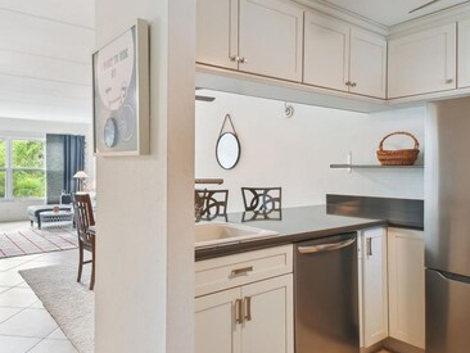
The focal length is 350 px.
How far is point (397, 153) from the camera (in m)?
2.637
